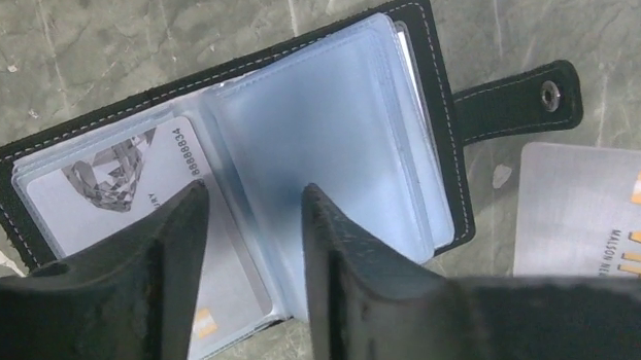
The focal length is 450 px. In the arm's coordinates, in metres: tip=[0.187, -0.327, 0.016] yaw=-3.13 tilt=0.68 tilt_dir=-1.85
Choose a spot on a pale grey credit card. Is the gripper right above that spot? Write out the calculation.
Pale grey credit card: pixel (614, 203)
Spot straight below the gripper: (252, 188)
Error right in the image ~ 0.073 m
Error up in the image ~ 0.014 m (measured parallel to the ground, though from here the point appears below the landing spot)
Image right, in the arm's axes = (cos(yaw), sin(yaw)) = (cos(-3.13), sin(-3.13)) = (-1.000, -0.012)
Image up, in the arm's axes = (-sin(yaw), cos(yaw)) = (0.012, -1.000)
Move = error right * image right + error up * image up = 0.073 * (-1.000, -0.012) + 0.014 * (0.012, -1.000) = (-0.073, -0.015) m
Goal = tip + move = (0.187, -0.327) + (-0.073, -0.015) = (0.114, -0.342) m
Length of the move = sqrt((-0.073)**2 + (-0.015)**2) = 0.075 m
Lined up (within 0.02 m)? 0.075 >= 0.02, so no
